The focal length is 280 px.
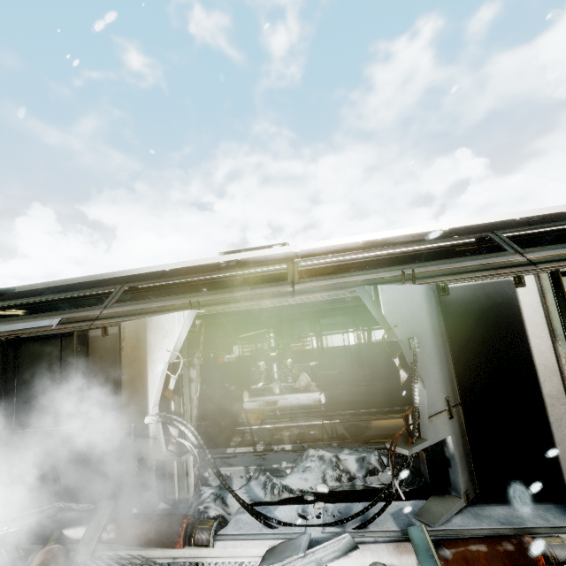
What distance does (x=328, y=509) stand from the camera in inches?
139

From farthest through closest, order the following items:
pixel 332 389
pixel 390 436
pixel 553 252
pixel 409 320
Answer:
pixel 332 389 > pixel 390 436 > pixel 553 252 > pixel 409 320

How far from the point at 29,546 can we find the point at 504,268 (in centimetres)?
746

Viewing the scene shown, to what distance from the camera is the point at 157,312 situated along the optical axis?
491 cm

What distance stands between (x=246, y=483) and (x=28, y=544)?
2803mm

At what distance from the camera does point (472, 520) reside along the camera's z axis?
3156 mm

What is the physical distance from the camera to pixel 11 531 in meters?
3.89

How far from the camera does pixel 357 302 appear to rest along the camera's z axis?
36.2 feet

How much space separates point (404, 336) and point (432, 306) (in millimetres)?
792

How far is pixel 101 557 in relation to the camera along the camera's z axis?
3303mm

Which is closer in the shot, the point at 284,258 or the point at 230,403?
the point at 284,258

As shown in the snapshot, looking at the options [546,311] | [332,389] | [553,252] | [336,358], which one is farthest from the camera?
[336,358]

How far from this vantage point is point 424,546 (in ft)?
9.19

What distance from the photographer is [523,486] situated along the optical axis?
11.8ft

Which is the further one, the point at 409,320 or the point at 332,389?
the point at 332,389

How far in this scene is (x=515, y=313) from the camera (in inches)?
153

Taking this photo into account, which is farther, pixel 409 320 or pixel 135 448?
pixel 135 448

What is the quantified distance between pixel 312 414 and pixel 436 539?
640 cm

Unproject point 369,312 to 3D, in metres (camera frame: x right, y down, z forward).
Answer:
(3.69, 1.27, 12.12)

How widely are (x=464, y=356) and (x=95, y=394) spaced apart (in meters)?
5.71

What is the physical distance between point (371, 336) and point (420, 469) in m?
7.86

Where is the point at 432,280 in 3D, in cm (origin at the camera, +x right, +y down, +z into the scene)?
(226, -3, 430)

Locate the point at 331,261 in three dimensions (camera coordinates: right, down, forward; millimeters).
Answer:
(1000, -450, 5871)
